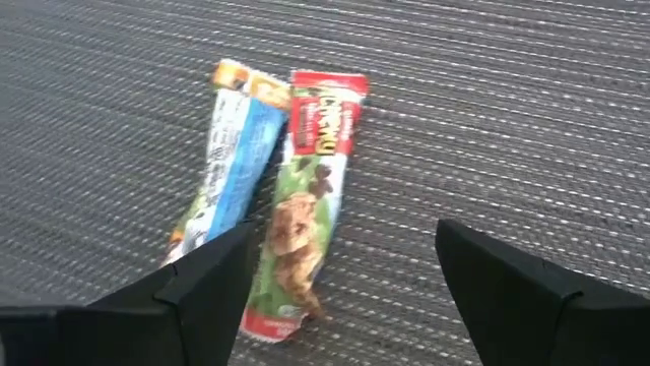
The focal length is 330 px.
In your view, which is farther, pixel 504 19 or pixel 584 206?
pixel 504 19

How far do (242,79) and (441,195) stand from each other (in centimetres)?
11.5

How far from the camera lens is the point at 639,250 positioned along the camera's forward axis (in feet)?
0.48

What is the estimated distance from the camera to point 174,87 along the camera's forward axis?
0.640 ft

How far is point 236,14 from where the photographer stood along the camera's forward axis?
204 millimetres

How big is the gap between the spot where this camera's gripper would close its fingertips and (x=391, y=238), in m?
0.06

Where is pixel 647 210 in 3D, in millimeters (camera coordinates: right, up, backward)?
(148, -14, -149)

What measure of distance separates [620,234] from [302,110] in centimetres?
15.8

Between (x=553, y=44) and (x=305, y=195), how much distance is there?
0.511ft

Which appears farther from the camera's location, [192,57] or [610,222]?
[192,57]

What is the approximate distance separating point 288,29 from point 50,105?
6.05 inches

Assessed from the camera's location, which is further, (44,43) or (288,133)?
(44,43)

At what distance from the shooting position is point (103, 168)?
0.19m

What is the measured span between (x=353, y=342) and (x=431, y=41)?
0.16 m

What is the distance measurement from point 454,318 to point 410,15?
163 millimetres

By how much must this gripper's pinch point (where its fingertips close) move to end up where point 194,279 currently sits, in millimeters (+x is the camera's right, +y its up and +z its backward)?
(-37, -2, 42)

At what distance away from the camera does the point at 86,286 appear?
16.9 centimetres

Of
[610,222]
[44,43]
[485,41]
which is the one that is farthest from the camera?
[44,43]

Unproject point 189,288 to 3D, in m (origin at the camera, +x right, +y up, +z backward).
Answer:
(-0.026, -0.021, -0.064)

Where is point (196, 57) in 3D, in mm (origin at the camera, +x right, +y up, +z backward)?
(-76, 74, -199)

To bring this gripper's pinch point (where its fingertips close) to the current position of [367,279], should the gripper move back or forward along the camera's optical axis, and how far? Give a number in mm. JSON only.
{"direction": "forward", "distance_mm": 46}

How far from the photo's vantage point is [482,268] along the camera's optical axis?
81 mm

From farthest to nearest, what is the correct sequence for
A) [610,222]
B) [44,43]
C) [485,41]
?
[44,43] → [485,41] → [610,222]

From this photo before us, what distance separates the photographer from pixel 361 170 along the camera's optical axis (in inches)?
6.67

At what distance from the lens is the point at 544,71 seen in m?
0.17

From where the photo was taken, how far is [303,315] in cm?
14.4

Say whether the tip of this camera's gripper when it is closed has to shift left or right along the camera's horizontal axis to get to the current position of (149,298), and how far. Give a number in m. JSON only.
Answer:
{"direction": "left", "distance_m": 0.042}
